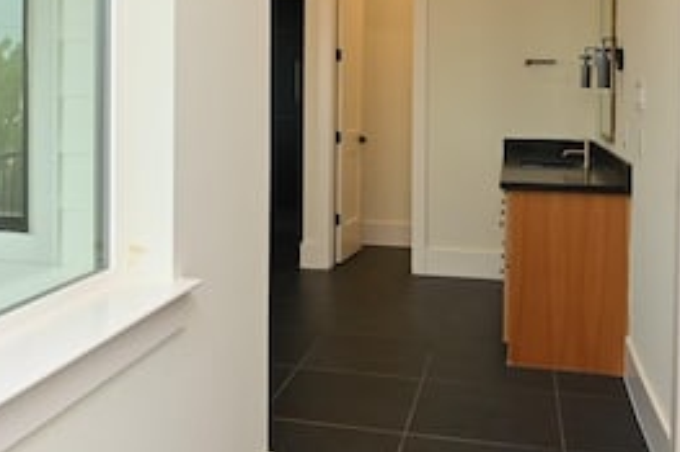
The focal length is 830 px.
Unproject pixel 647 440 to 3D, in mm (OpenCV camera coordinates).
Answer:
(1060, 723, 3092)

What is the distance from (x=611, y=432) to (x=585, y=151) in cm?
217

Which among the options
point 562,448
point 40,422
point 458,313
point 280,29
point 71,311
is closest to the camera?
point 40,422

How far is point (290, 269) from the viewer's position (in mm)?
5664

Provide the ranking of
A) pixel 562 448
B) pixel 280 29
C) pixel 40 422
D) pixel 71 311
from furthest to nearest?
pixel 280 29 > pixel 562 448 > pixel 71 311 > pixel 40 422

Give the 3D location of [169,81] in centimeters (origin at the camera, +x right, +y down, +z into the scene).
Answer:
(-36, -31, 173)

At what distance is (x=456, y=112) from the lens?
5381 millimetres

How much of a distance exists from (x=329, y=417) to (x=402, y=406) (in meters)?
0.31

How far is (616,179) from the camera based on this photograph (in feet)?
12.8

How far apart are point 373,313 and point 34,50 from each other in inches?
125

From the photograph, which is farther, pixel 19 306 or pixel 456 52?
pixel 456 52

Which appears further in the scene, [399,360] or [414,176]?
[414,176]

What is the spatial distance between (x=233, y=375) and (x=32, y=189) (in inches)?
30.2

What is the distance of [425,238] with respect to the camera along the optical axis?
5563 millimetres

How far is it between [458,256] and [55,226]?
4.03 metres

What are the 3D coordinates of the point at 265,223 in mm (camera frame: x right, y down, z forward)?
(-218, -14, 2394)

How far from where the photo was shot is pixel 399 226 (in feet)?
21.7

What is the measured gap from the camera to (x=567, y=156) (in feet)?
17.0

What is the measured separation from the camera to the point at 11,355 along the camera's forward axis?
136cm

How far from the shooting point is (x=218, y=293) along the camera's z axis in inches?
81.8

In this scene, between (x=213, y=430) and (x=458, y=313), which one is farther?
(x=458, y=313)

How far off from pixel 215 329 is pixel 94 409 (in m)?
0.57

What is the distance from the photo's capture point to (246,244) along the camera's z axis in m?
2.25
